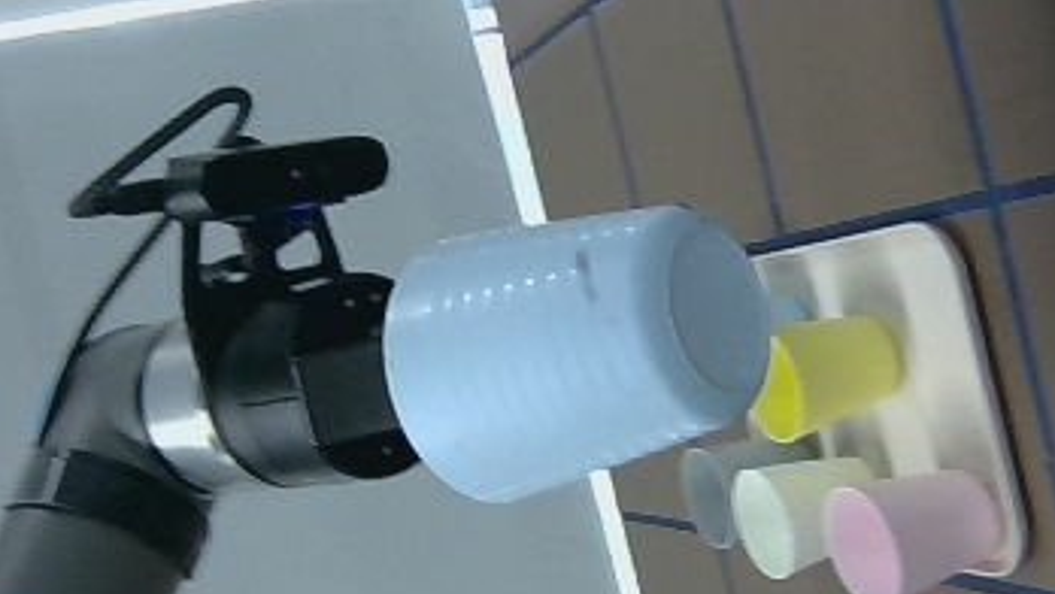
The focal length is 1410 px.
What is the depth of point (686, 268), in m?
0.447
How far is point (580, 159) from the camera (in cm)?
133.9
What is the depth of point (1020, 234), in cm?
78.0
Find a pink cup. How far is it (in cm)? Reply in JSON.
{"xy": [901, 534], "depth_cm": 82.3}
